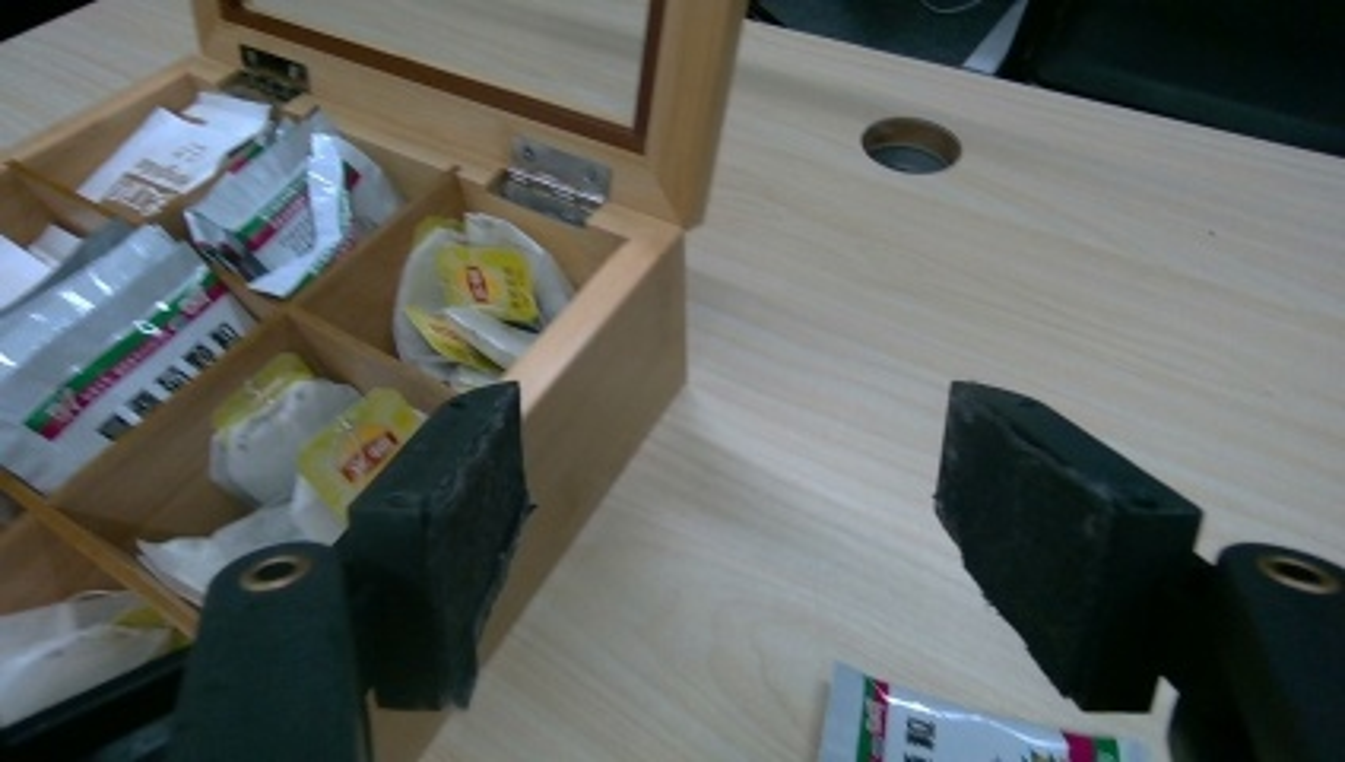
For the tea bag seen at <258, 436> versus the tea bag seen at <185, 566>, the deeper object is the tea bag seen at <258, 436>.
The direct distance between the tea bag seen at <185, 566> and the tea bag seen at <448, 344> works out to 87 mm.
